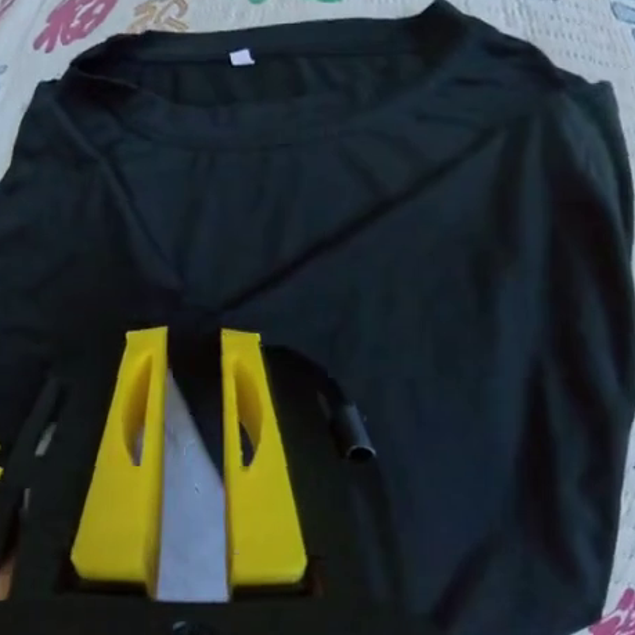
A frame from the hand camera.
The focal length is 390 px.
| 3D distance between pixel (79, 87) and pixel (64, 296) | 5.8 inches |
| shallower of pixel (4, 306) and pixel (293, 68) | pixel (293, 68) |
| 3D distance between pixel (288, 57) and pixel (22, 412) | 10.1 inches |
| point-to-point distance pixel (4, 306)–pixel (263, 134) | 7.9 inches |
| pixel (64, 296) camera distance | 7.4 inches |
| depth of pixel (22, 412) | 7.4 inches |
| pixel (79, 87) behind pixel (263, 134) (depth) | 1.2 inches |
